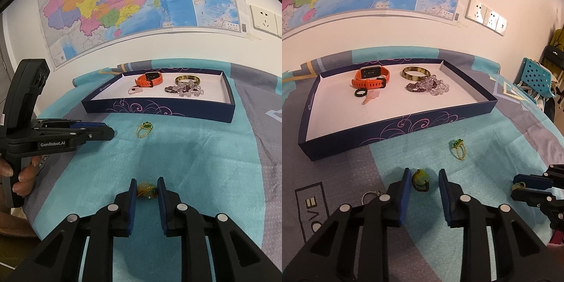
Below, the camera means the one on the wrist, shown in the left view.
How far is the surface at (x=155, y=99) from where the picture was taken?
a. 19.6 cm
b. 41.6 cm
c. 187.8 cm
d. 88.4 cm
a
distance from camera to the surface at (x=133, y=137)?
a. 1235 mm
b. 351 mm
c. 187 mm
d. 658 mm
c
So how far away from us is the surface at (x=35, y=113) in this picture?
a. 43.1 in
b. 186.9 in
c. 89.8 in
a
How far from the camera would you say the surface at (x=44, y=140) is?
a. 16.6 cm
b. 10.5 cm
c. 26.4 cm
b
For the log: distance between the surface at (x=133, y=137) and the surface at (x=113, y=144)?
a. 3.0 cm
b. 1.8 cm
a
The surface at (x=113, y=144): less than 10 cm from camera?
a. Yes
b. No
b
